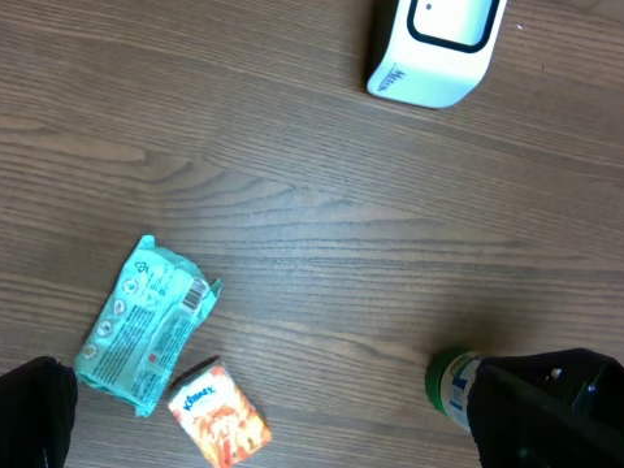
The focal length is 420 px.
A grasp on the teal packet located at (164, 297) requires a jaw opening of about 0.07 m.
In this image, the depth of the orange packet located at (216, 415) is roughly 0.33 m.
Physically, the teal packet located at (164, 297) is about 0.11 m in length.
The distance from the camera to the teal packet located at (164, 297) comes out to 0.33 m.
